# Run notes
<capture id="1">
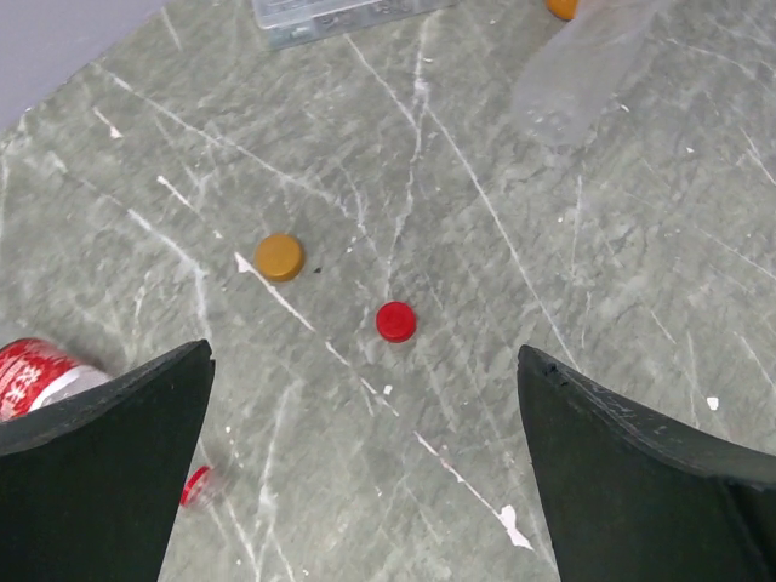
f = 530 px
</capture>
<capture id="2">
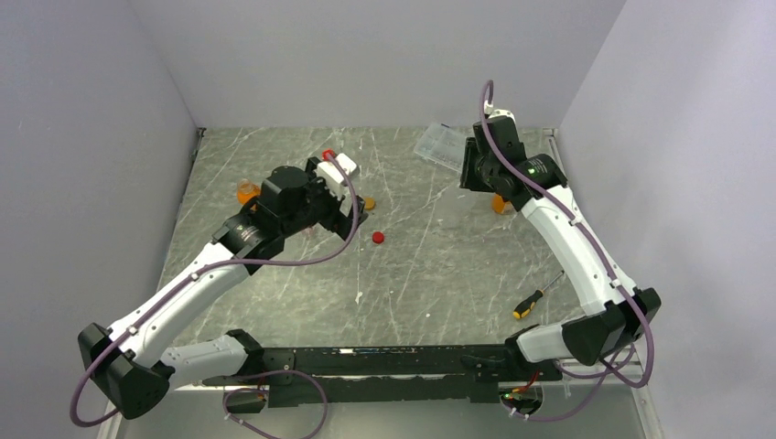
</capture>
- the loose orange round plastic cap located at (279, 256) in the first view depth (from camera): 0.435 m
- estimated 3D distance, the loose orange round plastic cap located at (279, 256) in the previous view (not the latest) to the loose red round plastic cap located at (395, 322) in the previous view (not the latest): 0.112 m
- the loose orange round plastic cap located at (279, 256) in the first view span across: 0.043 m
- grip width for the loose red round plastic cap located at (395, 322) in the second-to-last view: 0.031 m
